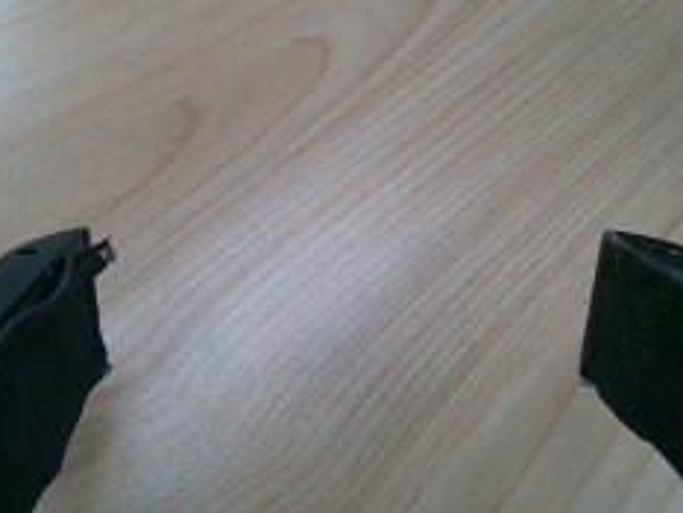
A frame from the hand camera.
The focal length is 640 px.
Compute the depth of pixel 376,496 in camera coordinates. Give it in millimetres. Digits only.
113

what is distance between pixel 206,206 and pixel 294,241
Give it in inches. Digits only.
0.8

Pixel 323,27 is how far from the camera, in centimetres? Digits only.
17.3

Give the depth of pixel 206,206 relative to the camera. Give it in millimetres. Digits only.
135

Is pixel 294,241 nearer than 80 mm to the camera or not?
No

